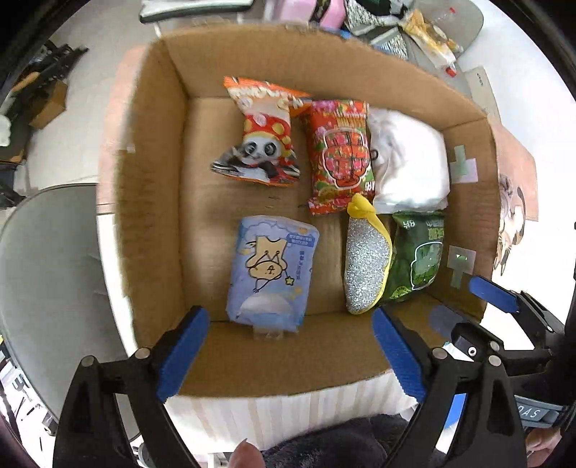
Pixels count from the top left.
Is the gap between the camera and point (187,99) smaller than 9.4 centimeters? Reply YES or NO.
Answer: NO.
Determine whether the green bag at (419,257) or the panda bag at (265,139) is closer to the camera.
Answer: The panda bag.
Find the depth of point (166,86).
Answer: 11.6 centimeters.
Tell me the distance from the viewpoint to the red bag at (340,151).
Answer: 19.0 centimeters.
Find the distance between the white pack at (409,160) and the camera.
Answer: 17.7 centimeters.
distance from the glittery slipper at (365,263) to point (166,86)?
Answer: 23.4 centimeters.
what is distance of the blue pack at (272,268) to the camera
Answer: 18.7 centimeters.
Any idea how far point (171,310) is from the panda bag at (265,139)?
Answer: 16.3 centimeters.
